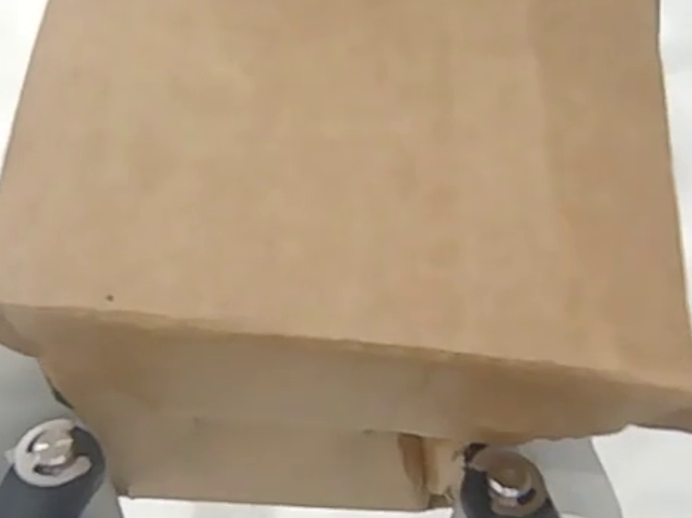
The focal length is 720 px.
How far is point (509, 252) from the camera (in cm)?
7.3
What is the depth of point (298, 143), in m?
0.077
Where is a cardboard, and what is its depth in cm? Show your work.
Position in the image: (337, 200)
Edges: (8, 150), (675, 195)
Size in pixels = sqrt((675 - 8)^2 + (195 - 150)^2) = 669 px
Real size: about 7.3 cm
Distance from the camera = focal length * real size / size in pixels = 720 * 7.3 / 669 = 7.9 cm
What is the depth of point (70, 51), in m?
0.081
